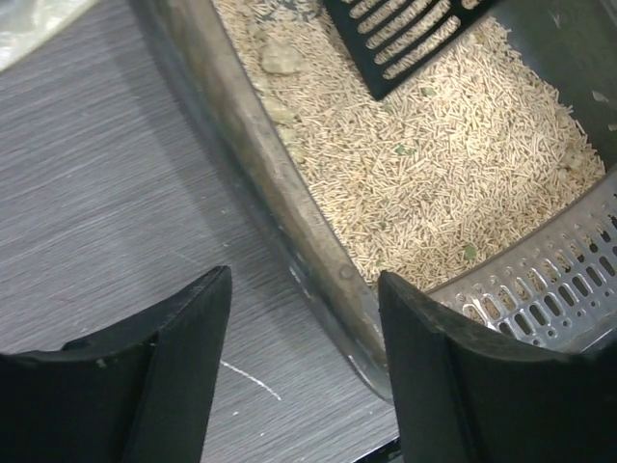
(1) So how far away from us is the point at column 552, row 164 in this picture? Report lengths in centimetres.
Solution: 27.0 cm
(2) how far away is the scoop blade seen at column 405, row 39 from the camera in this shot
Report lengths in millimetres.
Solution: 233 mm
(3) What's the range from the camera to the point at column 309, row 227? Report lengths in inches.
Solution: 7.0 in
